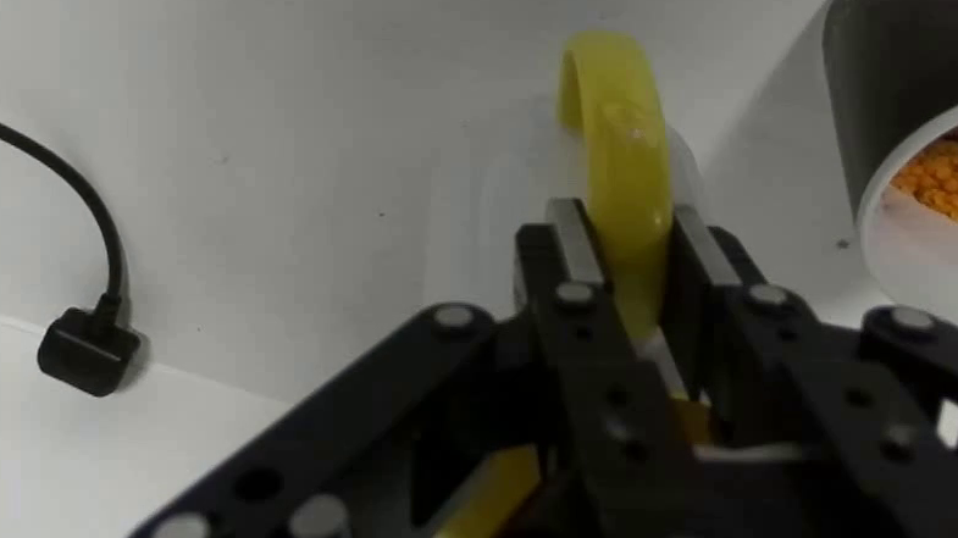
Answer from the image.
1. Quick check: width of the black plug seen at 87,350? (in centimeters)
4.7
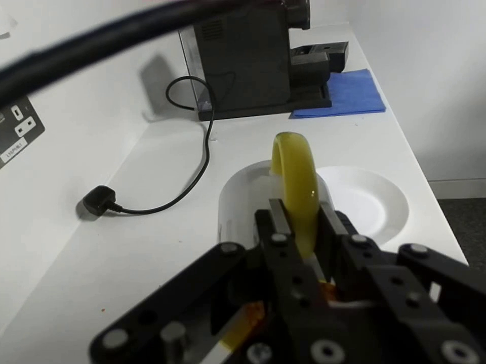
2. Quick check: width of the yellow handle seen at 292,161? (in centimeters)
1.5
